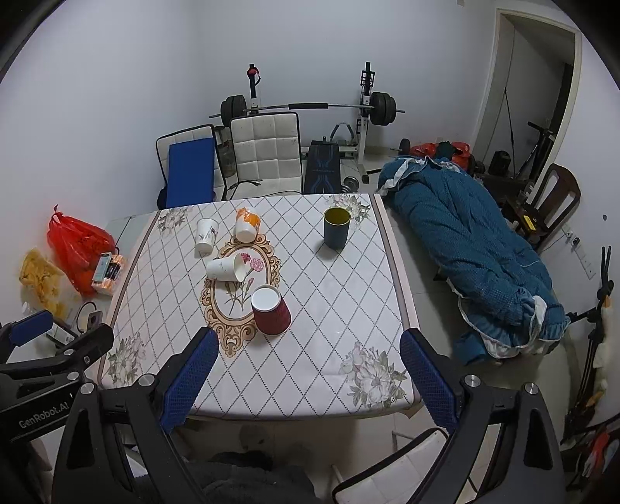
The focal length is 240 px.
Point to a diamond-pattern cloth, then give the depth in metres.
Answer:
(329, 310), 0.581 metres

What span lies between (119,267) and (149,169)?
2.787 feet

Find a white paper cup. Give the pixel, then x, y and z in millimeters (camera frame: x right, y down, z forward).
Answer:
(226, 268), at (-206, 12, 586)

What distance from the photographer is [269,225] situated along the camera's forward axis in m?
0.759

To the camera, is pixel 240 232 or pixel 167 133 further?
pixel 167 133

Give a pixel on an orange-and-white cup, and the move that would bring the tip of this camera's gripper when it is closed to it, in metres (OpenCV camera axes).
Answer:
(246, 225), offset (-0.179, -0.148, 0.542)

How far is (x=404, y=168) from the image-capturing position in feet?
5.319

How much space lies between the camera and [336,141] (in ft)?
7.483

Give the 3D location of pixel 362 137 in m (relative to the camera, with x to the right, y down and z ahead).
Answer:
(0.537, -1.237, 2.072)

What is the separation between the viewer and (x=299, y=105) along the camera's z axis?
1739 mm

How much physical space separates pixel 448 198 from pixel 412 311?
1237 millimetres

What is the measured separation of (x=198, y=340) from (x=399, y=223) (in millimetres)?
1856

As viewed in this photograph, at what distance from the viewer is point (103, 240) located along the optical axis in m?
0.642

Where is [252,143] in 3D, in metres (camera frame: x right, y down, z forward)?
(-0.331, -0.716, 1.281)

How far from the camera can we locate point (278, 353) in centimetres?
51.6

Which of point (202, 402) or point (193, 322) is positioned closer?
point (202, 402)

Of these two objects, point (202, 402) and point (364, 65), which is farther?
point (364, 65)

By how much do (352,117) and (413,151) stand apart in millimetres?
711

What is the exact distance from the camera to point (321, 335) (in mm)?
542

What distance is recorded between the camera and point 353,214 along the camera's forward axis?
0.782 m

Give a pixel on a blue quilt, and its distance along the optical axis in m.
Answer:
[472,256], 1.056 m

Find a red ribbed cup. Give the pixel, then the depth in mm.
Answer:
[271, 310], 467 mm
